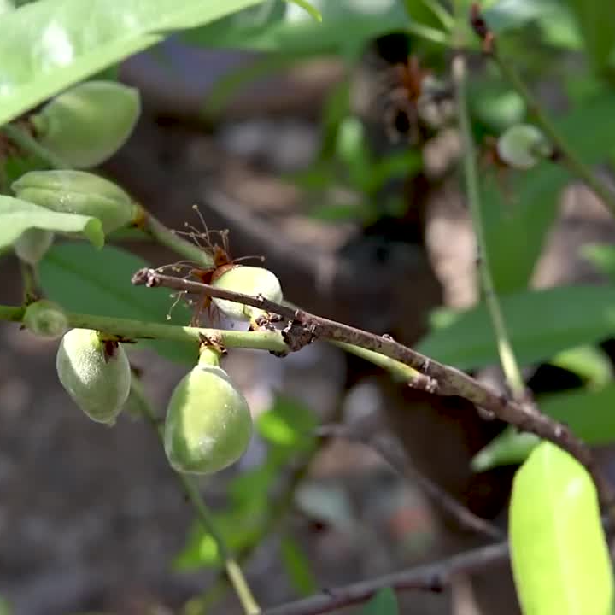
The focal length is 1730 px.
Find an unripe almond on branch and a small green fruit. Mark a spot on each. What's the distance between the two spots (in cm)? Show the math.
Unripe almond on branch: at (206, 419), depth ≈ 25.8 cm
Small green fruit: at (79, 196), depth ≈ 27.2 cm
Offset in the image plane ≈ 4.0 cm
Depth offset = 27.2 - 25.8 = 1.4 cm
Straight-line distance = sqrt(offset in the image plane^2 + depth offset^2) = sqrt(4.0^2 + 1.4^2) = 4.2 cm
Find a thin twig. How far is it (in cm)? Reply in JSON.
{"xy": [430, 369], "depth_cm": 27.5}
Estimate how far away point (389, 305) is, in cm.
48.8
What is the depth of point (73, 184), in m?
0.274
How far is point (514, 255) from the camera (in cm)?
46.8
